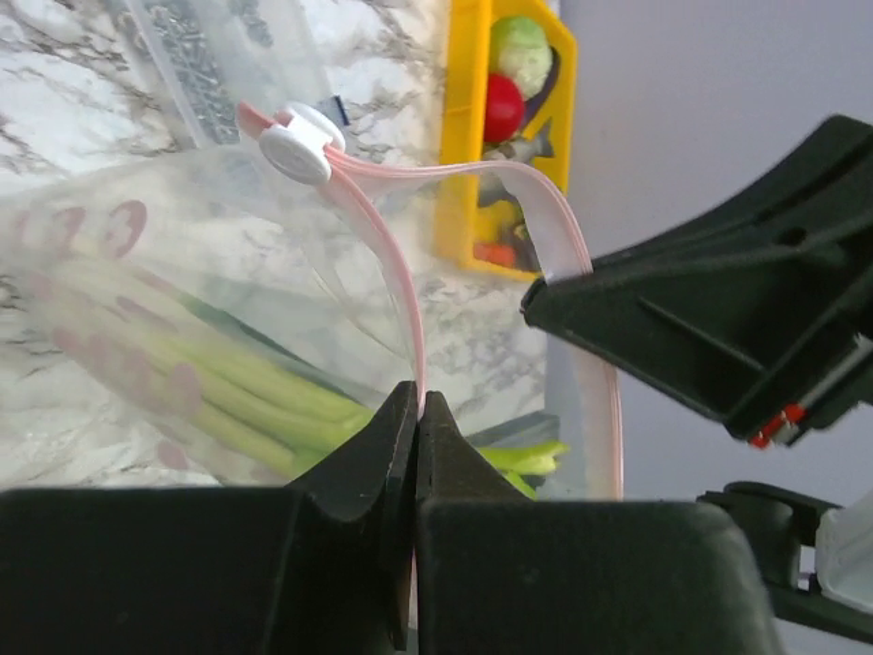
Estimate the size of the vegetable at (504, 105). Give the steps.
Real span ≈ 7.3 cm
Edge pixels: (502, 140), (507, 78)
Apparent span = √((507 - 502)² + (140 - 78)²) = 62 px
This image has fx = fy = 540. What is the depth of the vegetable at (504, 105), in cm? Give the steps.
Depth = focal length × real span / apparent span = 540 × 7.3 / 62 = 63.6 cm
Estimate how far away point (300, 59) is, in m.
0.475
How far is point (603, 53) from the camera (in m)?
0.866
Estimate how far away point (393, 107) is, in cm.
58.0
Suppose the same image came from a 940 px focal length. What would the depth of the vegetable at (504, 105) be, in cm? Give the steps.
Depth = focal length × real span / apparent span = 940 × 7.3 / 62 = 110.7 cm
